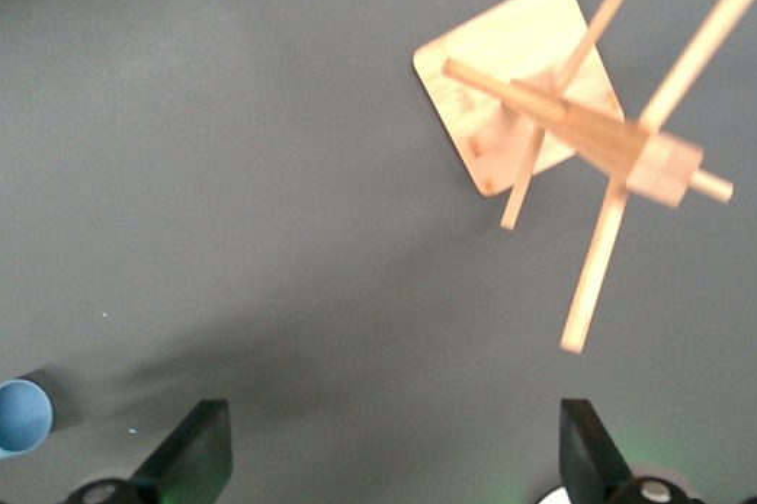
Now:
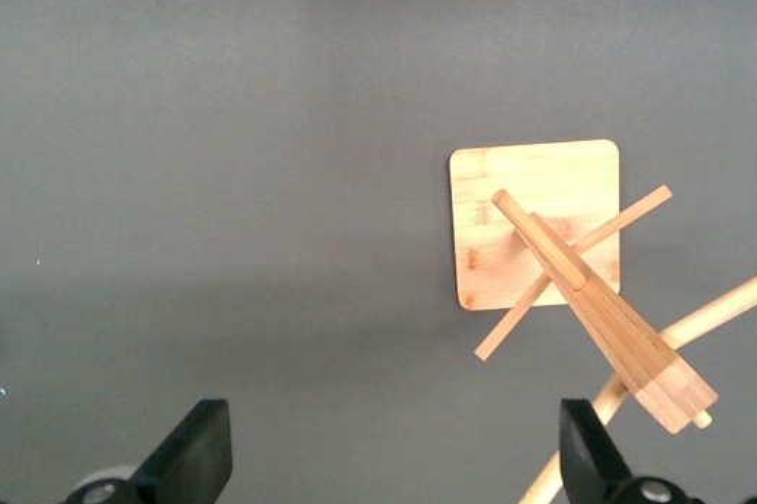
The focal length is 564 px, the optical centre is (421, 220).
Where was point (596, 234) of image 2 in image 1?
[570, 67]
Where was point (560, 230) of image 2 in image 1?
[542, 84]
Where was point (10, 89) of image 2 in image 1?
[4, 176]
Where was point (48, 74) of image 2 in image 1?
[28, 149]
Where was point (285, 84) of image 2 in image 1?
[234, 62]
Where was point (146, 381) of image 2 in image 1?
[241, 375]
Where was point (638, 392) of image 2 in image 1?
[627, 182]
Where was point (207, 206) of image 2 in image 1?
[219, 204]
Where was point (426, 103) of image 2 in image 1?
[368, 20]
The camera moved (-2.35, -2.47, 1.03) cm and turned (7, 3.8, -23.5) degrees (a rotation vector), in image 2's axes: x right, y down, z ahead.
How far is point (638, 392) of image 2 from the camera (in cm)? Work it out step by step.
In image 1: (627, 182)
Lens distortion: small
Corrected for the turn = (627, 182) rotated by (-7, -3.8, 23.5) degrees = (572, 326)
Shift in x = 572 − 638 = -66 px
Pixels from centre = 572 − 421 = 151 px
Depth = (focal length × move right − pixels from centre × move ahead) ÷ shift = (564 × (-2.35) − 151 × 1.03) ÷ (-66) = (-1325.4 − 155.53) ÷ (-66) = -1480.93 ÷ (-66) = 22.4 cm
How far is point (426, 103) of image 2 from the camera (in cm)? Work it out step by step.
In image 1: (368, 20)
Lens distortion: small
Corrected for the turn = (368, 20) rotated by (-7, -3.8, 23.5) degrees = (402, 81)
Shift in x = 402 − 426 = -24 px
Pixels from centre = 402 − 421 = -19 px
Depth = (focal length × move right − pixels from centre × move ahead) ÷ shift = (564 × (-2.35) − (-19) × 1.03) ÷ (-24) = (-1325.4 − (-19.57)) ÷ (-24) = -1305.83 ÷ (-24) = 54.4 cm
